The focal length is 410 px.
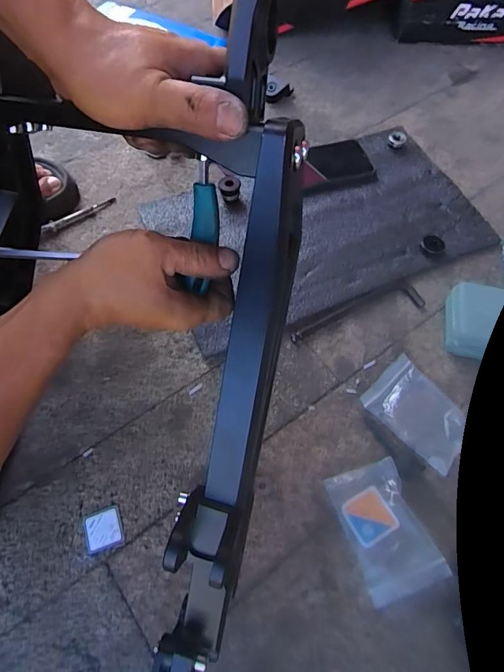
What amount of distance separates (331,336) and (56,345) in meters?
0.32

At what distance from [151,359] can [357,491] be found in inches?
10.49

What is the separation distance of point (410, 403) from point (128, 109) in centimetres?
39.6

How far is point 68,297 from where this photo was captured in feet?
0.84

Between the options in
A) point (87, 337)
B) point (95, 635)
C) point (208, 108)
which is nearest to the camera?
point (208, 108)

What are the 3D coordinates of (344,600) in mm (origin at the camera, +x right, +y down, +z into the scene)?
(86, 246, 378)

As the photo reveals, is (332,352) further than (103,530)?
Yes

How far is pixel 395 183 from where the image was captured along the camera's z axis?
1.957 feet

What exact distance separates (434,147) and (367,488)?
527 mm

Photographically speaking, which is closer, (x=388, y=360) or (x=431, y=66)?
(x=388, y=360)

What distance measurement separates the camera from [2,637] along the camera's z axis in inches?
13.98

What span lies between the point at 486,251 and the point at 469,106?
0.31 m

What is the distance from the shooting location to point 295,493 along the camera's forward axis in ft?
1.37

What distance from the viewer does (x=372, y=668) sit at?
14.07 inches

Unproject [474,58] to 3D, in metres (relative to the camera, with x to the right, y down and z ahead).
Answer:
(0.403, -0.503, 0.739)

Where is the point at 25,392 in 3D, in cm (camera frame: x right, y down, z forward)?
(-13.5, 3.4, 24.3)

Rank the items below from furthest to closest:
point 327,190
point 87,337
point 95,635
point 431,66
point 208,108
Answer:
1. point 431,66
2. point 327,190
3. point 87,337
4. point 95,635
5. point 208,108

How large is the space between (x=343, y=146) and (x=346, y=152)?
1.4 centimetres

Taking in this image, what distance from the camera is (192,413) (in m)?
0.45

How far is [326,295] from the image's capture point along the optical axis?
51.0cm

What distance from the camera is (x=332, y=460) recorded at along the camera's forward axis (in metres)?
0.43

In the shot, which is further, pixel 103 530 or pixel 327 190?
pixel 327 190

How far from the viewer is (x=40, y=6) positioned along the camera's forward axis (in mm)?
209
